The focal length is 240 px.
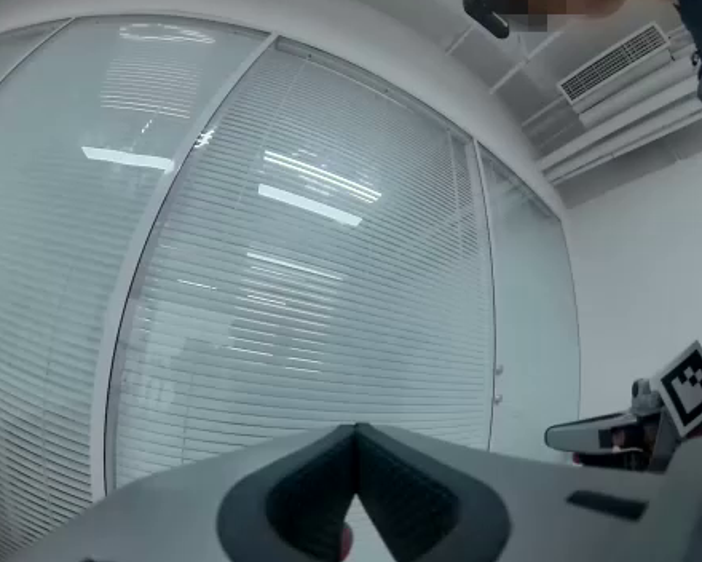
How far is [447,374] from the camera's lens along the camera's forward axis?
576mm

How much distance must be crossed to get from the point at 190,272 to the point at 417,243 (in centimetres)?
53.4

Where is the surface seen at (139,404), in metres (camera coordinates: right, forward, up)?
(-0.368, 0.301, -0.203)

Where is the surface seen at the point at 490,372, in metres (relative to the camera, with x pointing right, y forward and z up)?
(0.436, 0.650, -0.276)

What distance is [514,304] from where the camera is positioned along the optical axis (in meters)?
0.785

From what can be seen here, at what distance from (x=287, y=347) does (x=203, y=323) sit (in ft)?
0.531

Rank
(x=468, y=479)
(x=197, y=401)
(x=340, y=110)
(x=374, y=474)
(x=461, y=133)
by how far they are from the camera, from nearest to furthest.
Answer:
(x=468, y=479) → (x=374, y=474) → (x=197, y=401) → (x=340, y=110) → (x=461, y=133)

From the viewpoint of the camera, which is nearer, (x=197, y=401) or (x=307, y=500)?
(x=307, y=500)

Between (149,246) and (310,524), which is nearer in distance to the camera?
(310,524)

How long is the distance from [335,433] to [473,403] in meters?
0.680

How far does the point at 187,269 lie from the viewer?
39.5 centimetres

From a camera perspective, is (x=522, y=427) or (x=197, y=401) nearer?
(x=197, y=401)

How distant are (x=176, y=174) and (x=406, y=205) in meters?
0.559

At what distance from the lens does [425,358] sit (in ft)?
1.829

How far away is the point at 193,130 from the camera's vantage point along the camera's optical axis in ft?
1.468

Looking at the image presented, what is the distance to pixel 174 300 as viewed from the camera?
0.374 metres

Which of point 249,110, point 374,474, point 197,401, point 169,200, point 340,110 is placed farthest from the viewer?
point 340,110

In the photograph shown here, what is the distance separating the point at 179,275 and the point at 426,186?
27.49 inches

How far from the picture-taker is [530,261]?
0.924m

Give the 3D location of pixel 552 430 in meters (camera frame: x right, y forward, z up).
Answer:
(0.244, 0.204, -0.171)

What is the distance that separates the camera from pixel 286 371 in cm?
42.3

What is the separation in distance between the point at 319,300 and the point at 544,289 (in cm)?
105.2

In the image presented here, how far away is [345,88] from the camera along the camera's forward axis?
69.9 cm
